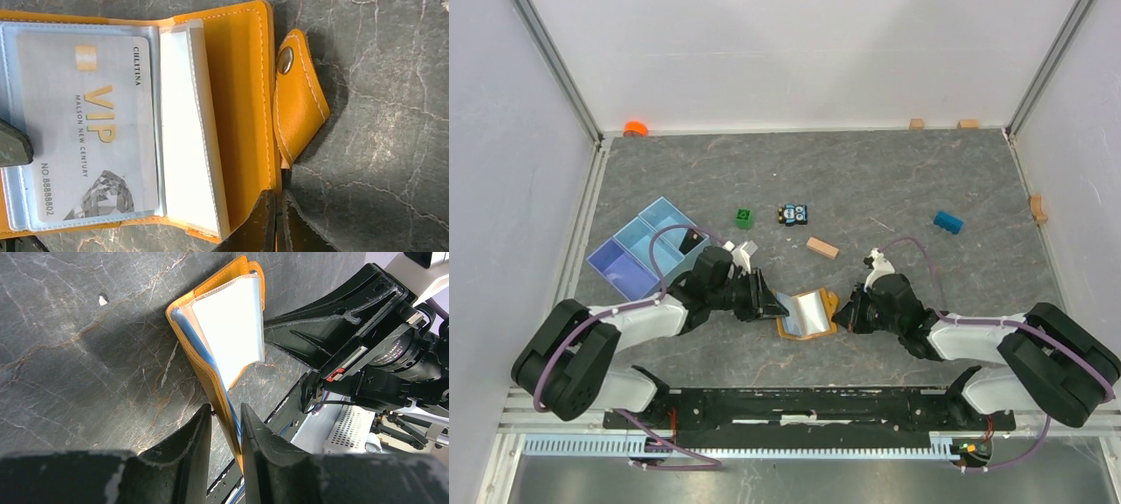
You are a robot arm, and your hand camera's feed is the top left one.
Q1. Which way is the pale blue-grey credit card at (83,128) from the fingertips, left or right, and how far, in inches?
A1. left 3.4 in

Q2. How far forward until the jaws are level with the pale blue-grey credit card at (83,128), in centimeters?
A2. approximately 3.3 cm

